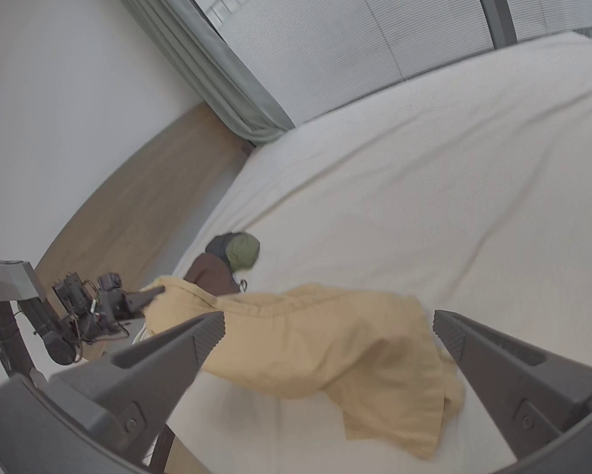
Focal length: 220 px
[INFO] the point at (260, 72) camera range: 44.3 inches
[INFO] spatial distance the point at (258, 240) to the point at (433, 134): 23.2 inches
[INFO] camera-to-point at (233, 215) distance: 36.9 inches
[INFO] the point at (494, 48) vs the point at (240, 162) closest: The point at (494, 48)
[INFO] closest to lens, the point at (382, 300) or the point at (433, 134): The point at (382, 300)
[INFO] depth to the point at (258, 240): 27.3 inches
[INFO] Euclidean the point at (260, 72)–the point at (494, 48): 52.2 inches
